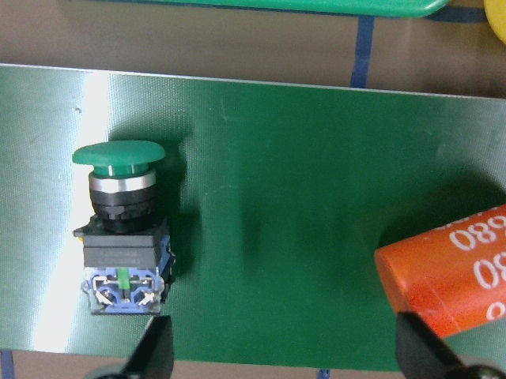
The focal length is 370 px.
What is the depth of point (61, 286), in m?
0.193
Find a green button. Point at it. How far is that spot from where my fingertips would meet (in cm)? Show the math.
Where the fingertips would meet: pixel (281, 321), depth ≈ 16.0 cm
Green button: pixel (113, 158), depth ≈ 15.3 cm
Ahead = object depth - fingertip depth = 15.3 - 16.0 = -0.7 cm
Right of the fingertips ≈ -7.0 cm
Down from the fingertips ≈ -7.1 cm
Straight-line distance = √(ahead² + right² + down²) = √((-0.7)² + (-7.0)² + (-7.1)²) = 10.0 cm
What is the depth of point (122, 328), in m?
0.197
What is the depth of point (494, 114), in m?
0.174
